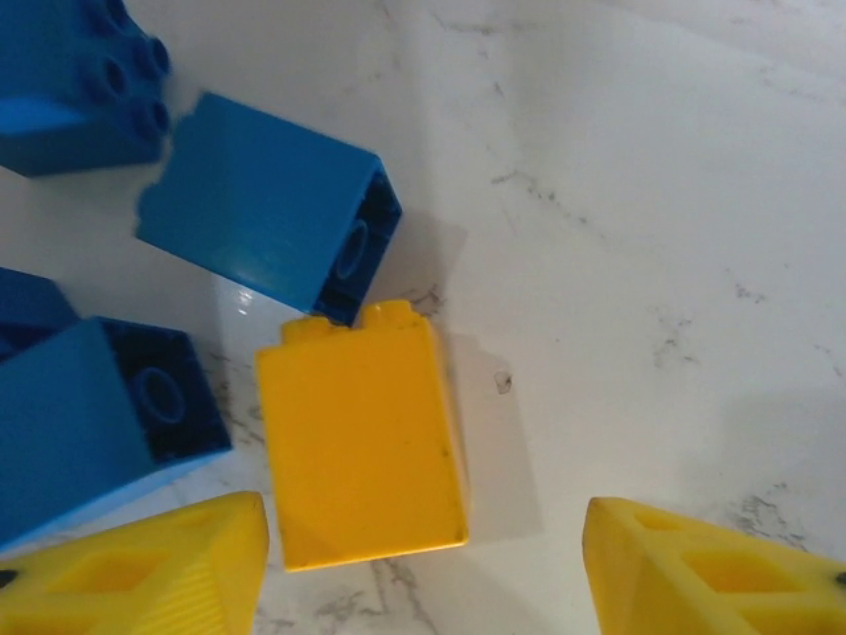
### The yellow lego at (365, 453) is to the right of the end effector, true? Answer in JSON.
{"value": false}

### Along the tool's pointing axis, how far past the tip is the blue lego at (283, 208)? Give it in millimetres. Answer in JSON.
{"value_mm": 24}

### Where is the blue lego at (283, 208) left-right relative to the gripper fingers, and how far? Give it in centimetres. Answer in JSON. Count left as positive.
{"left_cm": 2.6}

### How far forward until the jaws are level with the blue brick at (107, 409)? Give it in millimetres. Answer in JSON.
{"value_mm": 8}

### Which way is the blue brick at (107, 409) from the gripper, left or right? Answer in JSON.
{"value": "left"}

